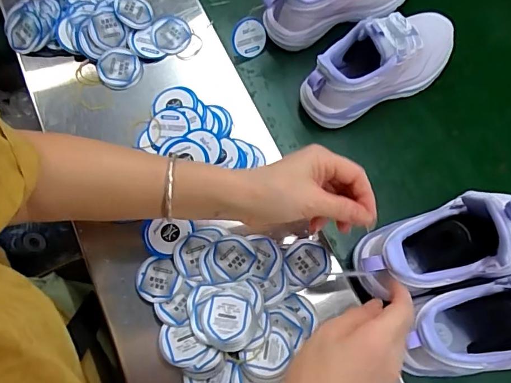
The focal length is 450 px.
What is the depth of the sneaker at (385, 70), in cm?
51.2
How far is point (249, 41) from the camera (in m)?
0.562
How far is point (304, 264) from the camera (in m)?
0.450
